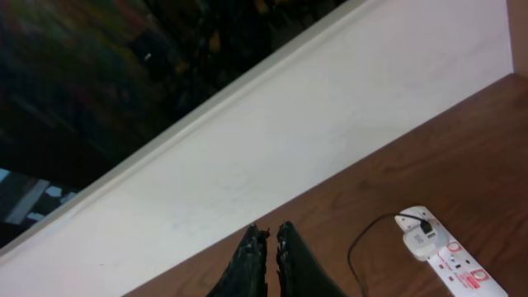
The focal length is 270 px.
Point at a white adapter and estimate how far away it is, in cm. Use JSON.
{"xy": [424, 238], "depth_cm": 48.7}
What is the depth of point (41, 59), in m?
1.608
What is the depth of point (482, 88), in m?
0.689
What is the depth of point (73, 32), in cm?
184.5
